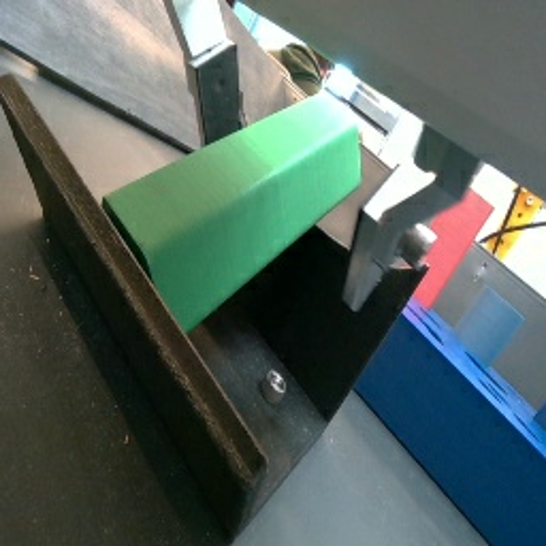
**Question:** 0.14 m — is the spot at pixel (459, 489) closer than that to the camera? True or false?
**Answer:** false

**Question:** How far into the scene is the spot at pixel (301, 173), counting from the camera in m? A rough figure will do.
**Answer:** ~0.13 m

**Question:** What's the distance from my viewpoint to the spot at pixel (231, 397) in m? A rough figure will do.
**Answer:** ~0.12 m

**Question:** Tell which is farther away: the spot at pixel (457, 340) or the spot at pixel (525, 374).
**Answer:** the spot at pixel (525, 374)

**Question:** Range to the spot at pixel (13, 348) in m? A rough figure will do.
**Answer:** ~0.09 m

**Question:** What distance is the spot at pixel (463, 227) from the camera at in m? A rough figure will do.
**Answer:** ~0.34 m

**Question:** Kindly provide the distance between the spot at pixel (525, 374) and the spot at pixel (231, 397). (Unit: m) A rough figure will do.
**Answer:** ~0.51 m

